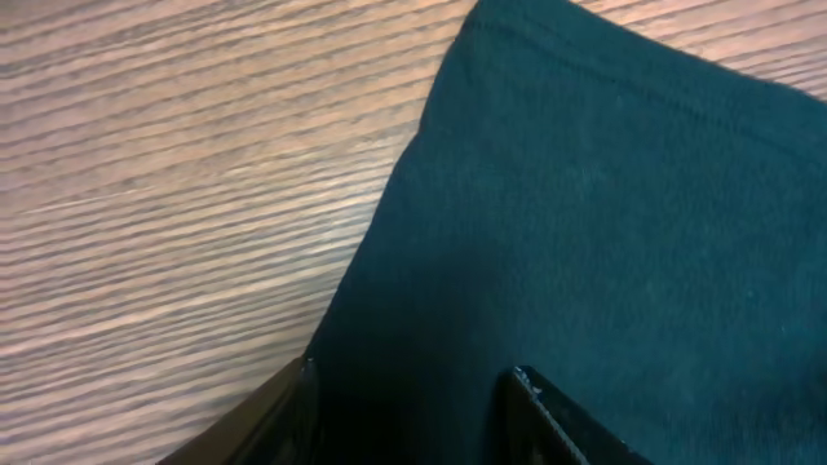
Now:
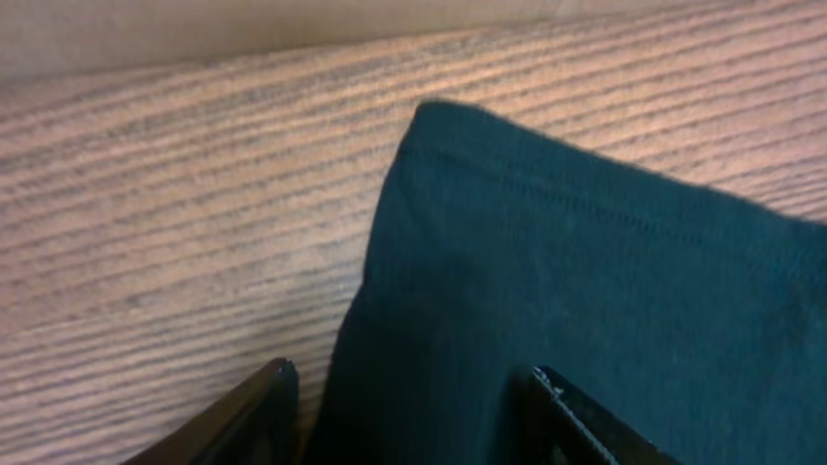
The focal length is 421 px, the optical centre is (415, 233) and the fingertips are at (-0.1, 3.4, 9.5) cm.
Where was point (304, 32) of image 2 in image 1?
out of view
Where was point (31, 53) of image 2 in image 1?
out of view
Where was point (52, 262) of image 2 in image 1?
[55, 152]
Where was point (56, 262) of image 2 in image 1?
[58, 152]
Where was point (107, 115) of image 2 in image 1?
[98, 25]
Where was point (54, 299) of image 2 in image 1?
[59, 182]
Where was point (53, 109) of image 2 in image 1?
[50, 21]
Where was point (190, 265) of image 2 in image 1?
[177, 152]
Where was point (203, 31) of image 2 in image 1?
out of view
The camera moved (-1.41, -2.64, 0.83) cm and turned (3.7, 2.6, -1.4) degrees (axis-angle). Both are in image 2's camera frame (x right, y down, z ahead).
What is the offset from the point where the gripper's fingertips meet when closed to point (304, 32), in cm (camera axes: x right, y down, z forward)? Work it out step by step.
Same point in image 1: out of view, so can't triangulate
Depth: about 14.0 cm
Right of the camera = (x - centre x) * depth / focal length = (304 - 415) * 14.0 / 421 = -3.7 cm
Down from the camera = (y - centre y) * depth / focal length = (32 - 233) * 14.0 / 421 = -6.7 cm
Offset = (right, down, depth) - fingertips = (-3.7, -6.7, 14.0) - (-0.1, 3.4, 9.5) = (-3.6, -10.1, 4.5) cm
Is that point where the fingertips would close? no
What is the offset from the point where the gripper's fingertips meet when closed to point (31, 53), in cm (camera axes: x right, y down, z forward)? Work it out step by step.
Same point in image 1: out of view, so can't triangulate
Depth: about 12.4 cm
Right of the camera = (x - centre x) * depth / focal length = (31 - 415) * 12.4 / 421 = -11.3 cm
Down from the camera = (y - centre y) * depth / focal length = (53 - 233) * 12.4 / 421 = -5.3 cm
Offset = (right, down, depth) - fingertips = (-11.3, -5.3, 12.4) - (-0.1, 3.4, 9.5) = (-11.2, -8.7, 2.9) cm
Is that point where the fingertips would close? no
